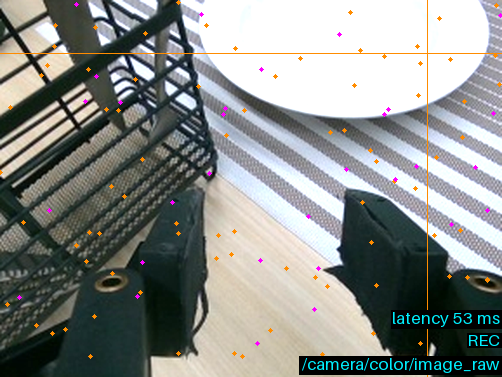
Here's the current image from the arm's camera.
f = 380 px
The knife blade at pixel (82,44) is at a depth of 0.194 metres.
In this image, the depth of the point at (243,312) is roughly 0.209 metres.
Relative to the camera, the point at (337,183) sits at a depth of 0.250 metres.
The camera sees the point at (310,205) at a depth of 0.242 metres.
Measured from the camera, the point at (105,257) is 0.223 metres away.
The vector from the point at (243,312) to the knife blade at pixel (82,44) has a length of 0.167 metres.
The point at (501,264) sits 0.217 metres from the camera.
